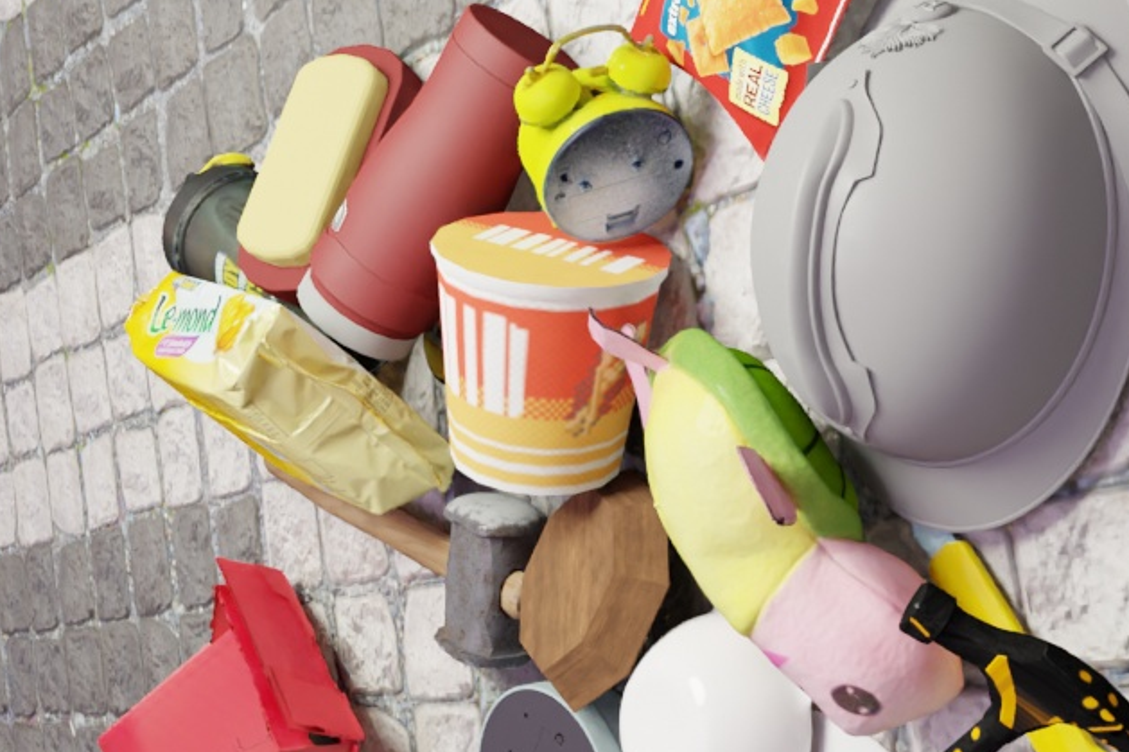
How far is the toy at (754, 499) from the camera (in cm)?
75.3
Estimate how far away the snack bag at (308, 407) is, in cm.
103.6
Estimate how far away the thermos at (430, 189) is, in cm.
94.2
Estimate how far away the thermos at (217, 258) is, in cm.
111.7
